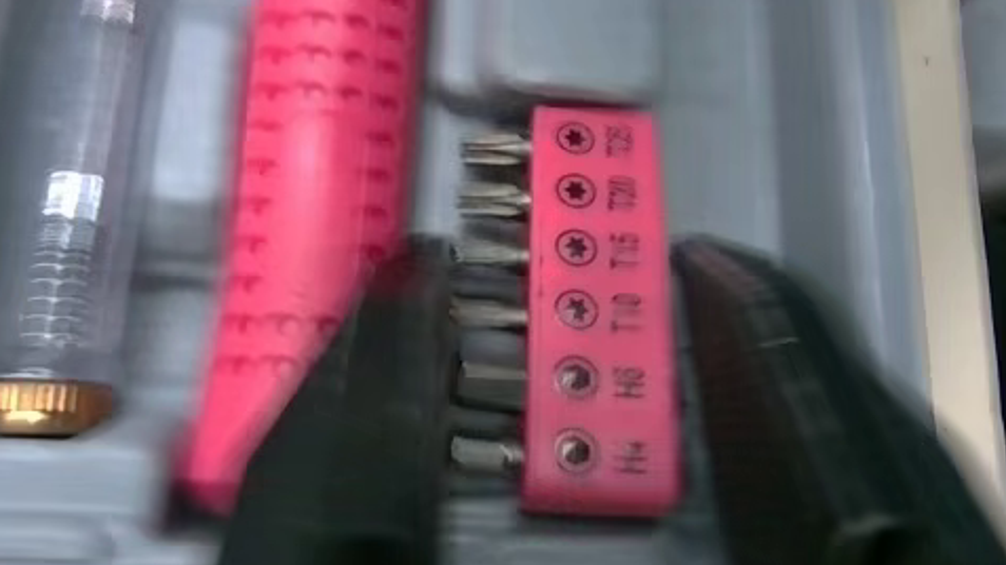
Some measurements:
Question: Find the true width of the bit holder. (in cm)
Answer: approximately 1.5 cm

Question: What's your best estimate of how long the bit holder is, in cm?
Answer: approximately 4.7 cm

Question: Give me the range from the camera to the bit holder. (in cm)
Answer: approximately 9.1 cm

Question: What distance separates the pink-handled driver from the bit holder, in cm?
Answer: approximately 4.1 cm

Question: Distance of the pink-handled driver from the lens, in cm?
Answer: approximately 9.5 cm

